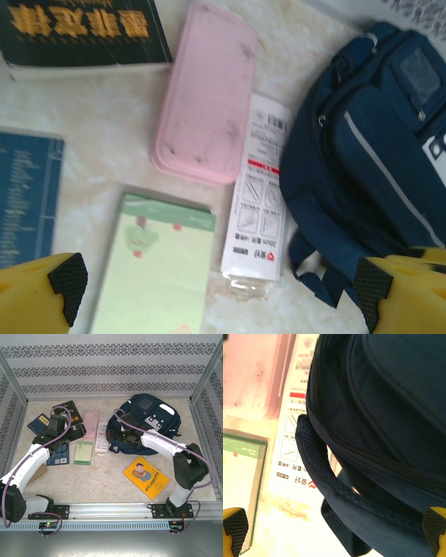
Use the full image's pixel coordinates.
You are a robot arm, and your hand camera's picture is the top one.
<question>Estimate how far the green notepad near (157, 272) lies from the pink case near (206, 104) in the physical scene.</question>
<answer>The 3D distance between the pink case near (206, 104) and the green notepad near (157, 272) comes to 0.167 meters.</answer>
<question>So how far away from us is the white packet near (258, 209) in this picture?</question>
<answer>The distance between the camera and the white packet near (258, 209) comes out to 0.311 meters.</answer>
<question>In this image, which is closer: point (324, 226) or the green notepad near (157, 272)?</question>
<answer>Between point (324, 226) and the green notepad near (157, 272), the one closer to the camera is the green notepad near (157, 272).</answer>
